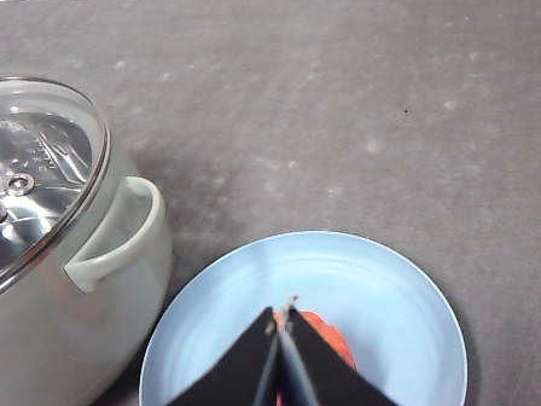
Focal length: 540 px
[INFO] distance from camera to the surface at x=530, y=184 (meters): 0.42
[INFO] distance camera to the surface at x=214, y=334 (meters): 0.38
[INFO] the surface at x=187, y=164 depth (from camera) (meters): 0.53
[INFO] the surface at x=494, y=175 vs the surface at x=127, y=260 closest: surface at x=127, y=260
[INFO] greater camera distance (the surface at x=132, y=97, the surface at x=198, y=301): surface at x=132, y=97
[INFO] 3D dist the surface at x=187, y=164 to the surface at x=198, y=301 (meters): 0.18
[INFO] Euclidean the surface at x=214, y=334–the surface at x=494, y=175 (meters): 0.25
